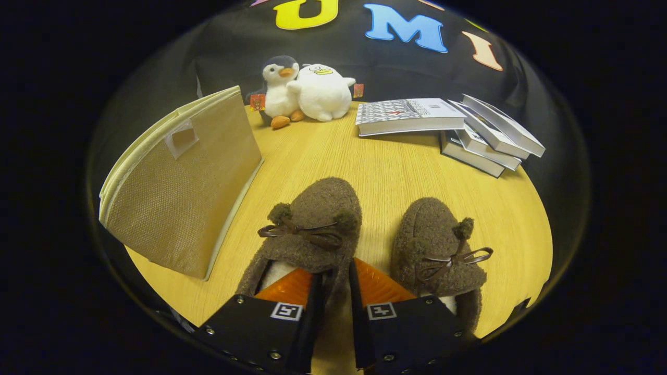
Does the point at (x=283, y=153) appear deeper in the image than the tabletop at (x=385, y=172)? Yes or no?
yes

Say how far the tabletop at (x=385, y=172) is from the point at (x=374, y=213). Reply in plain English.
~9.0 cm

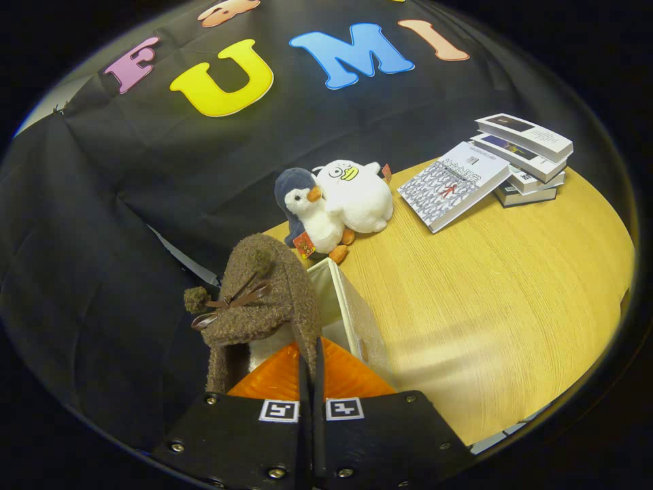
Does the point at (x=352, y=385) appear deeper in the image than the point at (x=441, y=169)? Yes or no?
no

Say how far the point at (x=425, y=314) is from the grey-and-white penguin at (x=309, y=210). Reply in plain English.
~30.7 cm

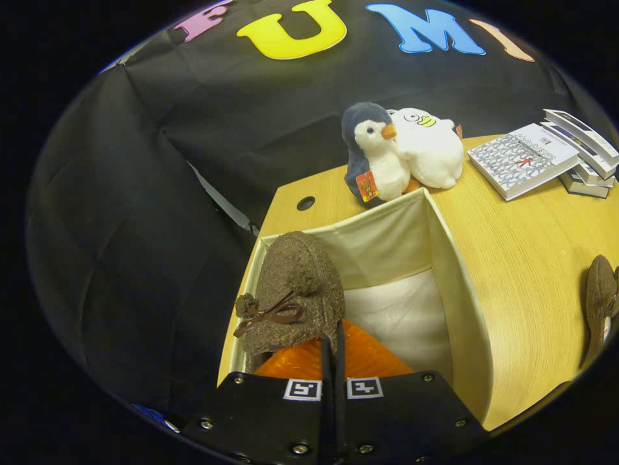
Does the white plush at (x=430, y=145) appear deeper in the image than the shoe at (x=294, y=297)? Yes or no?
yes

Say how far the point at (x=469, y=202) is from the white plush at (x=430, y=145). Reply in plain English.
~13.8 cm

